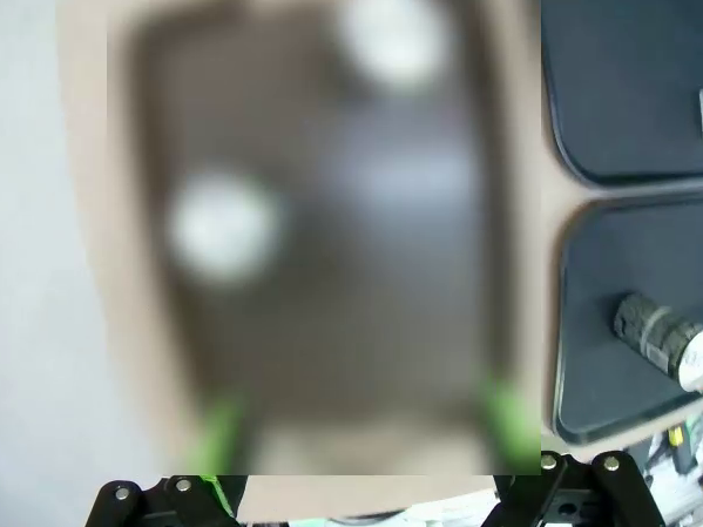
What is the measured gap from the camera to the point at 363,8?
0.290 metres

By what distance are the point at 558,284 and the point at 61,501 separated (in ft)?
2.161

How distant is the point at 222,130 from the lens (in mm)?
310

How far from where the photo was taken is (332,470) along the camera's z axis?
0.392 meters

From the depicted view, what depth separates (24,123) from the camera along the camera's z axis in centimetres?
29.6

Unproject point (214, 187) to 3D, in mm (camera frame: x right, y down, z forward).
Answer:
(-108, -60, 321)

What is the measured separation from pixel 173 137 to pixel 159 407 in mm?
253

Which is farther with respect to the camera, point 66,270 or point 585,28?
point 66,270

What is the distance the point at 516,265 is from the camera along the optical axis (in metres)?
0.348

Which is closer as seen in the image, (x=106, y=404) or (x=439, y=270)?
(x=439, y=270)

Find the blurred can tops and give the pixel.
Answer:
[224,227]

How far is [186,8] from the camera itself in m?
0.279

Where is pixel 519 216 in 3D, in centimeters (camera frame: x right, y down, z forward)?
(14.0, -4.0, 33.7)

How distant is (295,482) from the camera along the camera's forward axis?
1.294 ft

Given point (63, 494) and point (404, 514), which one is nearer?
point (63, 494)

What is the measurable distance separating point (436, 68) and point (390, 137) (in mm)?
67

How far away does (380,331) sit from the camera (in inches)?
14.05

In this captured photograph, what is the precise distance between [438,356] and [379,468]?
0.449 feet
